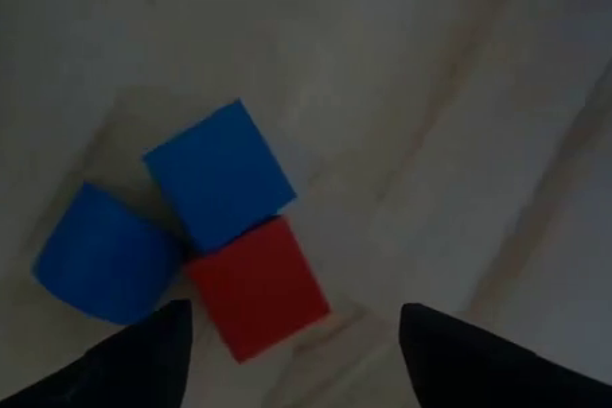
Would you say the red cube at column 258, row 284 is left or right of the gripper?
left
If the end effector travels 6 cm straight along where it's pointed, does it stop short of the blue cube at column 219, row 174? Return a boolean.
False
Distance and direction, both horizontal and vertical, from the gripper's aim to the blue cube at column 219, row 174? Use centimeters. A rough figure will do. Digits only. Count left and down as positive.
[+2, -3]
Relative move from jaws to the blue rounded block? Use centimeters. A rough figure will do. Digits only. Use signs: + is left and down and forward.
[+5, -1, +2]
